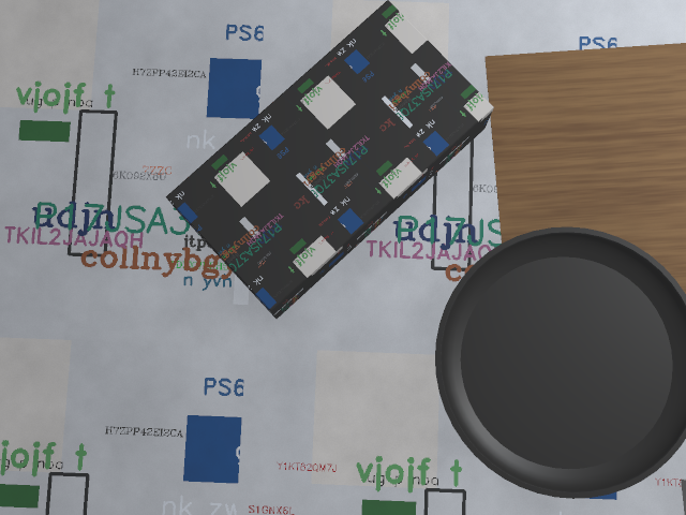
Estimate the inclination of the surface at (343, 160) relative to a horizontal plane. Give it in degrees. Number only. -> 0
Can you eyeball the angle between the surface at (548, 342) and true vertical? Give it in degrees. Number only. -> 90
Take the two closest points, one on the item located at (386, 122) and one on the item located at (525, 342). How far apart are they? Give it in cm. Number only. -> 7.7
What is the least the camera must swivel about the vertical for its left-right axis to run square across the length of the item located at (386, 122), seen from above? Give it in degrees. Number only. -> 52
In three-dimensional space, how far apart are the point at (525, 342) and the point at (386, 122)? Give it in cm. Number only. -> 20.8
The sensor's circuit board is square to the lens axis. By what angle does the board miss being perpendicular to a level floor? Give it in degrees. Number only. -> 81
